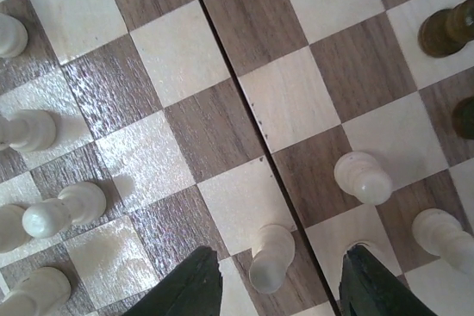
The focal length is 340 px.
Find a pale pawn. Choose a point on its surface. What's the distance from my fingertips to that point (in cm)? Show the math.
Where the fingertips would meet: at (279, 262), depth ~ 9.5 cm
Pale pawn: at (79, 204), depth ~ 11.7 cm
Forward = object depth - fingertip depth = 11.7 - 9.5 = 2.2 cm
Right of the fingertips ~ -7.0 cm
Down from the fingertips ~ -1.2 cm
Distance = sqrt(forward**2 + right**2 + down**2) = sqrt(2.2**2 + (-7.0)**2 + (-1.2)**2) = 7.4 cm
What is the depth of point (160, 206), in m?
0.128
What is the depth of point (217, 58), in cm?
12.2
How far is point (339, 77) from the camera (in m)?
0.121
